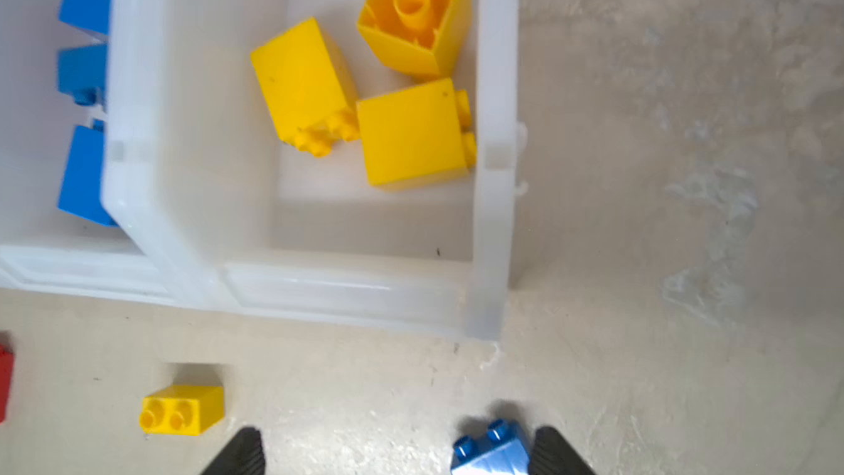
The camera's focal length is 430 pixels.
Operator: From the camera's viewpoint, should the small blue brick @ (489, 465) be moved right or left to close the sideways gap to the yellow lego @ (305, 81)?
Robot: Left
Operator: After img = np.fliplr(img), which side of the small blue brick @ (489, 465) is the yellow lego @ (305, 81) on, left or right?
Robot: Right
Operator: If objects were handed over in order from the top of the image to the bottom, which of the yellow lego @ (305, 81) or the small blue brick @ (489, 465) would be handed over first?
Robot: The yellow lego
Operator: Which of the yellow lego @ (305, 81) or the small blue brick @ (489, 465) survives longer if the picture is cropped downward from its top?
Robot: The small blue brick
